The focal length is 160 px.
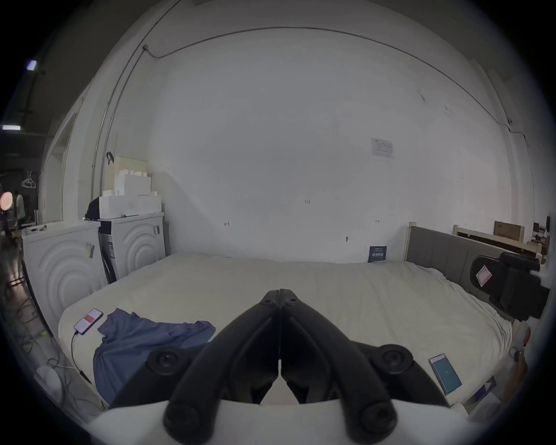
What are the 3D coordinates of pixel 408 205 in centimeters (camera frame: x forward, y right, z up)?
(117.7, 117.4, 15.6)

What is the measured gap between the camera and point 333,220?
125.0cm

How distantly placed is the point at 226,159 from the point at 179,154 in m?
0.507

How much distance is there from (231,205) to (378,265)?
4.147ft

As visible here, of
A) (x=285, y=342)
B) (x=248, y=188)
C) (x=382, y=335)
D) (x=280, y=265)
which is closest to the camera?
(x=285, y=342)

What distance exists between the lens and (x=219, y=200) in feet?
4.267

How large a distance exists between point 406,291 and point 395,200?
840mm

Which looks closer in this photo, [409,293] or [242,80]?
[409,293]

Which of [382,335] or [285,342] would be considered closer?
[285,342]

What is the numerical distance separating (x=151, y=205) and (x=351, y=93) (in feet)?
6.615

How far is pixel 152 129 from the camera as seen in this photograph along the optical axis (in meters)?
1.275

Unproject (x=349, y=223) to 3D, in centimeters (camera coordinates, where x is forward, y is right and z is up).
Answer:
(124.2, 56.7, -0.5)

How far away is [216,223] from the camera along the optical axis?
132.2 cm

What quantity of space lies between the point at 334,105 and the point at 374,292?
4.727ft

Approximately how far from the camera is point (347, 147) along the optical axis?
1.174m

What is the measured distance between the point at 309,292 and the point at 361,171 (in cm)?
101.6

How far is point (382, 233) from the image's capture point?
4.025 ft

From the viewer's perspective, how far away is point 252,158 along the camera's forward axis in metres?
1.246

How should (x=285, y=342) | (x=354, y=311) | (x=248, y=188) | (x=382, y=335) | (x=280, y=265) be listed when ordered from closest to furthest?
(x=285, y=342), (x=382, y=335), (x=354, y=311), (x=280, y=265), (x=248, y=188)

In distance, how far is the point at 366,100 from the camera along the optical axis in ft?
3.579

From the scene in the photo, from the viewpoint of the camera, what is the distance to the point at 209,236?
4.391 feet

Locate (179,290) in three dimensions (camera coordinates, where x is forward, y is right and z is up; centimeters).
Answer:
(67.4, -48.3, -33.1)

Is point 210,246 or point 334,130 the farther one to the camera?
point 210,246
